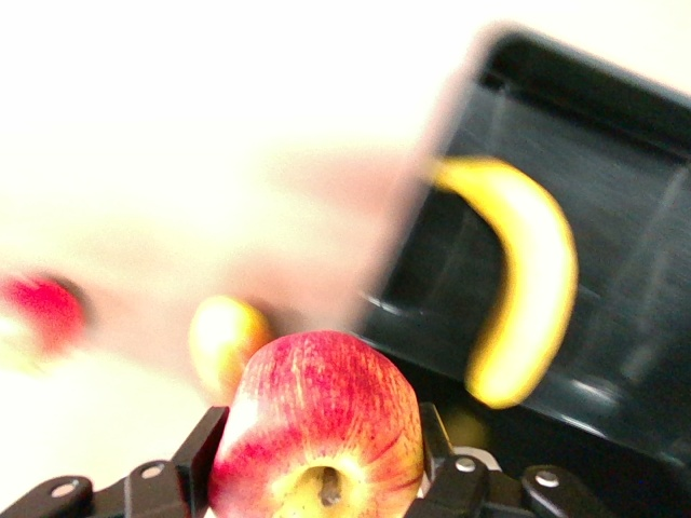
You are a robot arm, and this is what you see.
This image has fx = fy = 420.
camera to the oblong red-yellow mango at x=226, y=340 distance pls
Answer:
30.9 cm
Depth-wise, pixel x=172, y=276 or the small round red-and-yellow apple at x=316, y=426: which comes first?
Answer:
The small round red-and-yellow apple at x=316, y=426
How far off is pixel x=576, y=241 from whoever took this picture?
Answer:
29.0 cm
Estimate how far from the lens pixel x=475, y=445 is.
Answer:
28.6 cm
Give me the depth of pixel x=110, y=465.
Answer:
45.5 cm
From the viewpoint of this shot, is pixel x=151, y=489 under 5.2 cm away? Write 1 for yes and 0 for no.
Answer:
0
